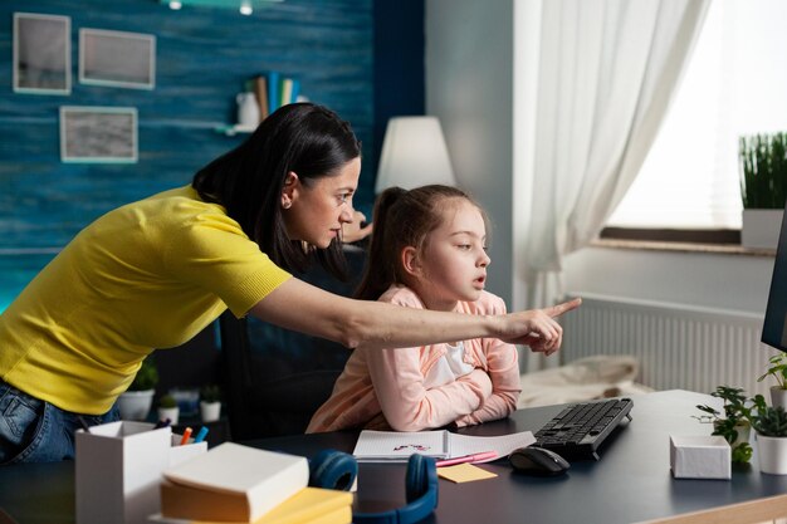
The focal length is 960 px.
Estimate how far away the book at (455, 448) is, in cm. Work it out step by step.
Opposite edges: (355, 444), (530, 444)
True span parallel to the image plane ~ 28.4 cm
Span in pixels = 530 - 355 = 175 px
Distance = focal length * true span / span in pixels = 960 * 28.4 / 175 = 155.8 cm
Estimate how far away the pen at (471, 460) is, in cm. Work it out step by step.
Opposite edges: (435, 465), (498, 455)
True span parallel to the image plane ~ 9.7 cm
Span in pixels = sqrt((498 - 435)**2 + (465 - 455)**2) = 64 px
Distance = focal length * true span / span in pixels = 960 * 9.7 / 64 = 145.5 cm
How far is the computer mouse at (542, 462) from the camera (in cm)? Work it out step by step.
Opposite edges: (508, 458), (569, 464)
True span parallel to the image plane ~ 8.8 cm
Span in pixels = sqrt((569 - 508)**2 + (464 - 458)**2) = 61 px
Distance = focal length * true span / span in pixels = 960 * 8.8 / 61 = 138.5 cm
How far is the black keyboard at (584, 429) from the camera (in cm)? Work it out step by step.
Opposite edges: (535, 433), (629, 421)
True span parallel to the image plane ~ 15.8 cm
Span in pixels = sqrt((629 - 535)**2 + (433 - 421)**2) = 95 px
Distance = focal length * true span / span in pixels = 960 * 15.8 / 95 = 159.7 cm
